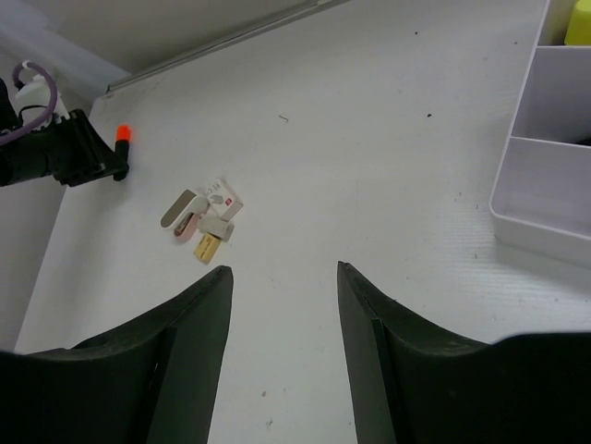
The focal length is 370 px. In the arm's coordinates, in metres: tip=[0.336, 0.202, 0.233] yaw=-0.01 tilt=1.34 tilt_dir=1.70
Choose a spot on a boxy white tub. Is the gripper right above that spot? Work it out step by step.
Boxy white tub: at (552, 190)
Spot straight below the gripper: (414, 333)
Gap right in the image ≈ 0.122 m
Gap up in the image ≈ 0.087 m
Image right, in the arm's axes = (cos(yaw), sin(yaw)) = (cos(-0.01), sin(-0.01)) = (1.000, -0.010)
Image up, in the arm's axes = (-sin(yaw), cos(yaw)) = (0.010, 1.000)
Move = gap right × image right + gap up × image up = 0.122 × (1.000, -0.010) + 0.087 × (0.010, 1.000) = (0.123, 0.086) m
Target = tip + move = (0.336, 0.202) + (0.123, 0.086) = (0.459, 0.288) m
Length of the move = √(0.123² + 0.086²) = 0.150 m
Lined up (within 0.02 m)? 0.150 ≥ 0.02, so no
